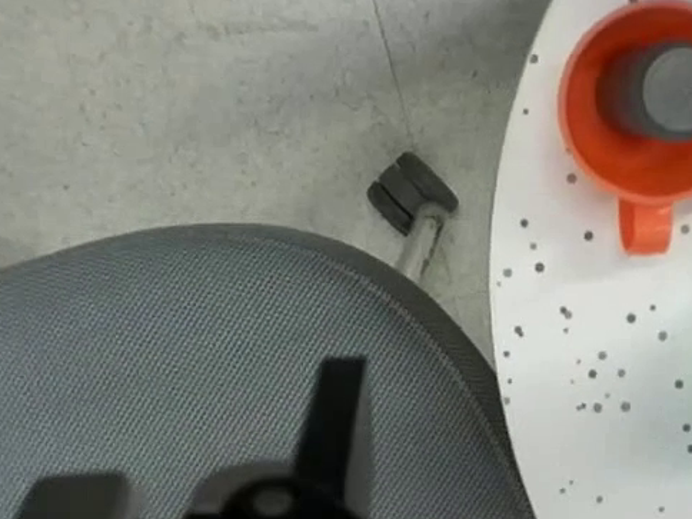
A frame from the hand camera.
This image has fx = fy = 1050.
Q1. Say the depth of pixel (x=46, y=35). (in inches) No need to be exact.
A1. 37 in.

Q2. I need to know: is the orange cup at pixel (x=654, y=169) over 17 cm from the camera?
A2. Yes.

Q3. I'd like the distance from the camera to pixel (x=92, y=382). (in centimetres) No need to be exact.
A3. 46 cm.

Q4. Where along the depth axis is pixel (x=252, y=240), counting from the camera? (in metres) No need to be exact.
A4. 0.47 m.

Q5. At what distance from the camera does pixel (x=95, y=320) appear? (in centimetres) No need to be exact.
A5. 46 cm.

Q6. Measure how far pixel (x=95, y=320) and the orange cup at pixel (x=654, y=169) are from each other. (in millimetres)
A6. 261 mm.

